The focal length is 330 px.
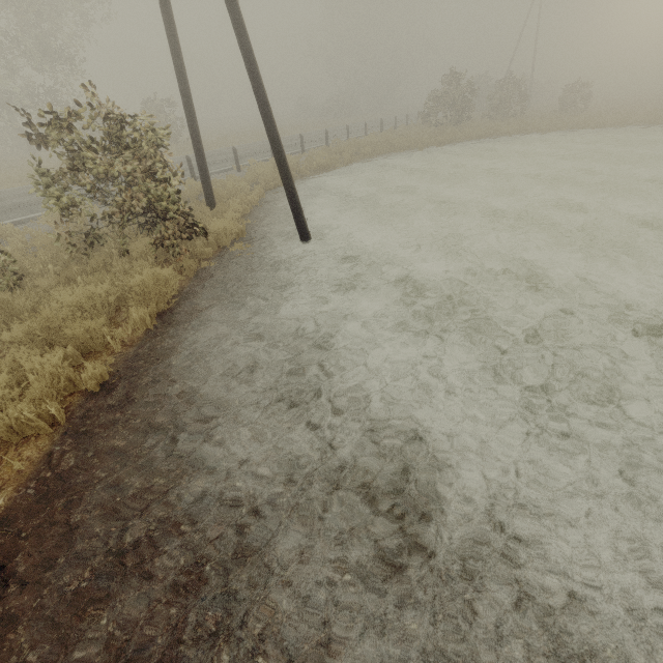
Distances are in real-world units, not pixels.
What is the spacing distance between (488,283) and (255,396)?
4.80 m

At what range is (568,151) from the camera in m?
17.1

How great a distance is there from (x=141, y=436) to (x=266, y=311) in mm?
2741

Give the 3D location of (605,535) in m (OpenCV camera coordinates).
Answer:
(2.23, 1.65, 2.69)

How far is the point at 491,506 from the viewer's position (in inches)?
115

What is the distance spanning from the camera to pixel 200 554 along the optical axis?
2.67 meters

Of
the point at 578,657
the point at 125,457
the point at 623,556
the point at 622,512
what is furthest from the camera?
the point at 125,457

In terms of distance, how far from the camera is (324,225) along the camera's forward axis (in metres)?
9.38

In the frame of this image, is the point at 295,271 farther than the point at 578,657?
Yes

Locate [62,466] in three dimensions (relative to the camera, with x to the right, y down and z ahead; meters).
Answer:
(-2.73, 1.37, 3.37)

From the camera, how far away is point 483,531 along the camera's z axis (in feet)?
8.99

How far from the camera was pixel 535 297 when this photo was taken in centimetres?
578

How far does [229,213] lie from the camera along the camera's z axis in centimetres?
912

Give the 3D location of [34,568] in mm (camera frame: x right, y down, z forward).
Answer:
(-2354, 1877, 2629)

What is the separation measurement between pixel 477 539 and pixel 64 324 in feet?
19.0

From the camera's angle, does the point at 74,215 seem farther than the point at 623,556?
Yes

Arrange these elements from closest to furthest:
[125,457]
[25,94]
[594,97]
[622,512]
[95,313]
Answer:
[622,512]
[125,457]
[95,313]
[25,94]
[594,97]

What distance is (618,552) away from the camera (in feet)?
8.50

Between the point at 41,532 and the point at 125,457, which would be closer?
the point at 41,532

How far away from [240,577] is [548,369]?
13.7ft

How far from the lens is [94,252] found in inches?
313
